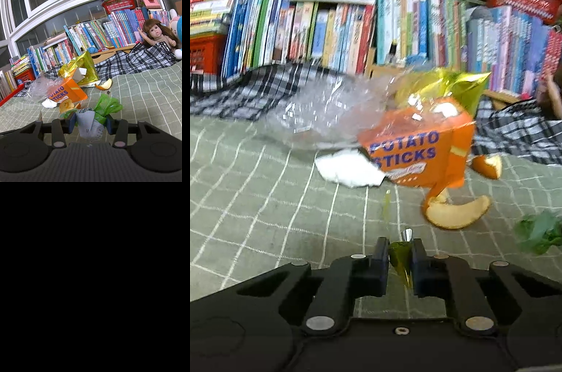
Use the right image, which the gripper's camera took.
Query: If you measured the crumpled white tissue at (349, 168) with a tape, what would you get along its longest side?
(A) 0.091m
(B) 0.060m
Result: (B) 0.060m
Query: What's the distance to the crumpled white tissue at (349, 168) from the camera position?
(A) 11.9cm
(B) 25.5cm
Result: (B) 25.5cm
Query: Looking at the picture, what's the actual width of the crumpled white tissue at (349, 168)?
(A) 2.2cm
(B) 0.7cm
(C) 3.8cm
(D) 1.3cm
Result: (C) 3.8cm
